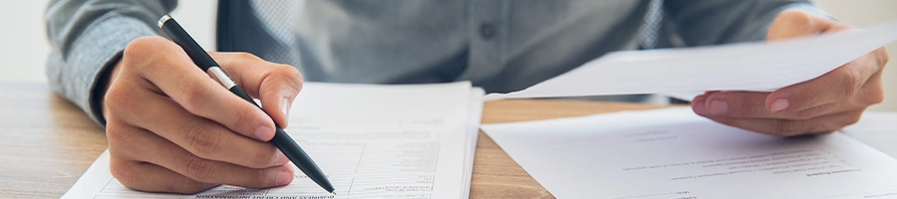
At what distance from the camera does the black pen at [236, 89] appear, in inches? Somewhere near 17.7 inches.
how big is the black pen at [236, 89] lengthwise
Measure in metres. About 0.128 metres, I think.
